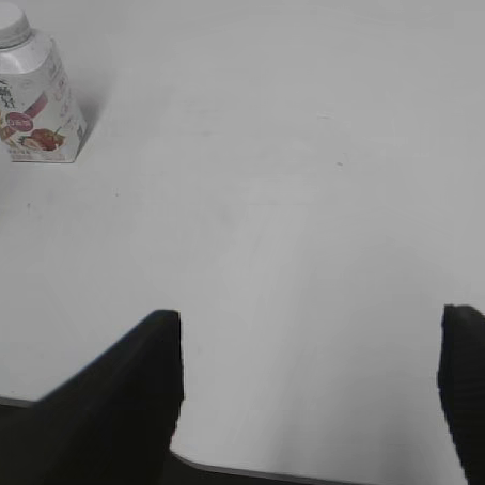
### Move the jaws to point at the white cap seen at (2, 27): how far each way? Measure in cm. Round it. Leave out the unit. Count right and down as positive.
[-22, -5]

### What forward advance puts the fingertips level with the white cap seen at (2, 27)? Measure in cm. Round it. Leave out the unit.
31

